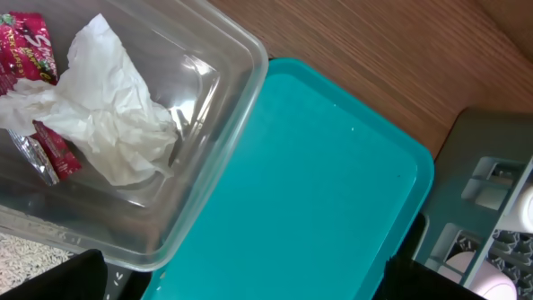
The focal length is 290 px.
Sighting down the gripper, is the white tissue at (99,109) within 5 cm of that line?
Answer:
no
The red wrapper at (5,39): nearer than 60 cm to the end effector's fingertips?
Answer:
yes
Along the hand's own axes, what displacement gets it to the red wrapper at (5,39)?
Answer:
You'd move 7.2 in left, 2.3 in up and 6.6 in forward.
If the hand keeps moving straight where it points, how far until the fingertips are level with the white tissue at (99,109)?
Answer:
Something like 6.5 in.
